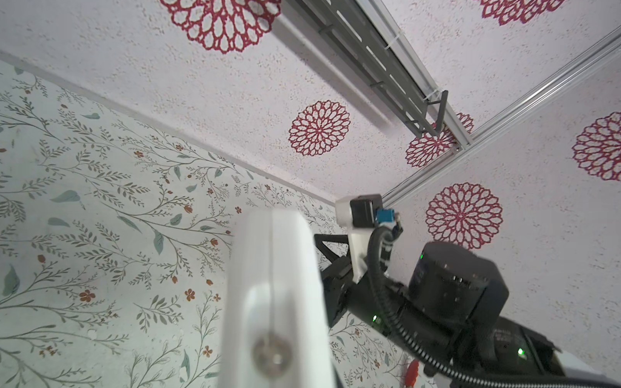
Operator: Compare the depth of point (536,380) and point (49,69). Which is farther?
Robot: Point (49,69).
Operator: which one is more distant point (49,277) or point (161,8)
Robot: Point (161,8).
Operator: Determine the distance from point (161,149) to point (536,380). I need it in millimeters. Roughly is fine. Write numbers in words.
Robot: Five hundred ninety-five millimetres.
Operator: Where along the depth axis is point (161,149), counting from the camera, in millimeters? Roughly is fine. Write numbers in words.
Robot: Four hundred eighty-seven millimetres.
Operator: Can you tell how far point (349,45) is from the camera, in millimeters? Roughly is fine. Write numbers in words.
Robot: Four hundred sixty millimetres.
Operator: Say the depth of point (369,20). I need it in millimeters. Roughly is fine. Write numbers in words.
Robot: Five hundred seven millimetres.
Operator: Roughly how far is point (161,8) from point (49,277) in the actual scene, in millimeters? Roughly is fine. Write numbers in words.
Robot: Four hundred twelve millimetres.
